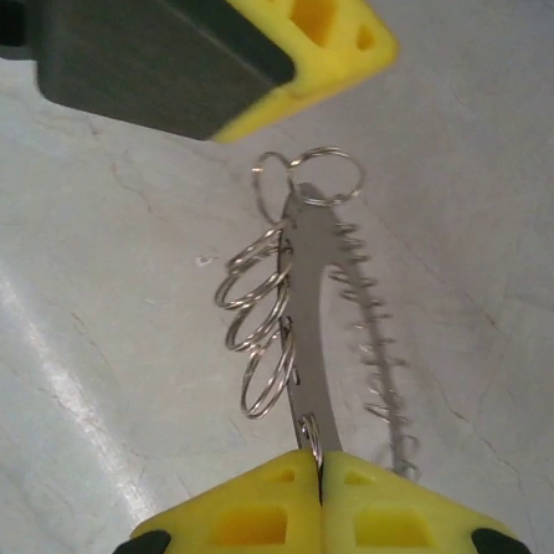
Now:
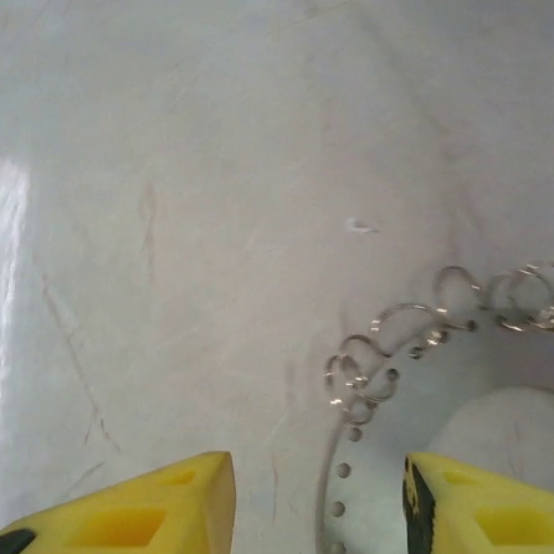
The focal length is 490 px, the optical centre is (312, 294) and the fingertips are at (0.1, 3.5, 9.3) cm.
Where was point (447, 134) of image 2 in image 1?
[228, 164]
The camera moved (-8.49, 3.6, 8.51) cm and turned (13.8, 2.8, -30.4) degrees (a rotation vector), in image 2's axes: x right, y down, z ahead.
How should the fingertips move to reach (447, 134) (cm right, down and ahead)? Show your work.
Match in image 1: (228, 164)
Lens distortion: small
Without the rotation = (228, 164) rotated by (-13.8, -2.8, 30.4) degrees = (253, 250)
Shift in x = 253 - 447 = -194 px
Pixels from centre = 253 - 312 = -59 px
Depth = (focal length * move right - pixels from centre * move ahead) / shift = (490 * (-8.49) - (-59) * 8.51) / (-194) = (-4160.1 - (-502.09)) / (-194) = -3658.01 / (-194) = 18.9 cm
Right of the camera = (x - centre x) * depth / focal length = (447 - 312) * 18.9 / 490 = 5.2 cm
Down from the camera = (y - centre y) * depth / focal length = (134 - 294) * 18.9 / 490 = -6.2 cm
Offset = (right, down, depth) - fingertips = (5.2, -6.2, 18.9) - (0.1, 3.5, 9.3) = (5.1, -9.7, 9.6) cm
If I closed now, would that point be between the fingertips? no
